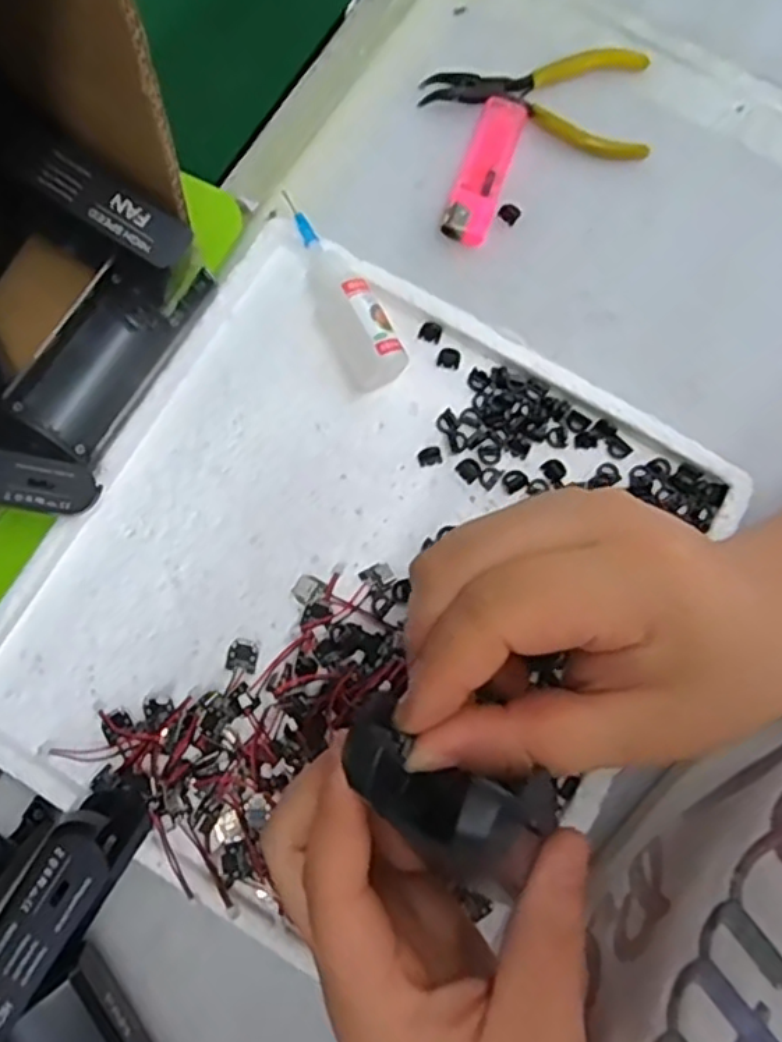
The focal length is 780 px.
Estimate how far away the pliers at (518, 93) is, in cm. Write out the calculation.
Edges: (421, 83), (648, 151)
Actual span parallel to the image plane: about 12.4 cm
Span in pixels = sqrt((648 - 421)^2 + (151 - 83)^2) = 237 px
Distance from the camera = focal length * actual span / span in pixels = 780 * 12.4 / 237 = 40.8 cm
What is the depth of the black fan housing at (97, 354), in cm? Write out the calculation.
Edges: (206, 268), (74, 458)
Actual span parallel to the image plane: about 10.2 cm
Span in pixels = sqrt((206 - 74)^2 + (458 - 268)^2) = 231 px
Distance from the camera = focal length * actual span / span in pixels = 780 * 10.2 / 231 = 34.4 cm
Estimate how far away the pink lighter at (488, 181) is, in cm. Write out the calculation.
Edges: (507, 99), (459, 243)
Actual span parallel to the image plane: about 7.7 cm
Span in pixels = sqrt((507 - 459)^2 + (243 - 99)^2) = 152 px
Distance from the camera = focal length * actual span / span in pixels = 780 * 7.7 / 152 = 39.5 cm
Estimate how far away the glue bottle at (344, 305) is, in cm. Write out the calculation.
Edges: (286, 192), (387, 385)
Actual span parallel to the image plane: about 9.9 cm
Span in pixels = sqrt((387 - 286)^2 + (385 - 192)^2) = 218 px
Distance from the camera = focal length * actual span / span in pixels = 780 * 9.9 / 218 = 35.4 cm
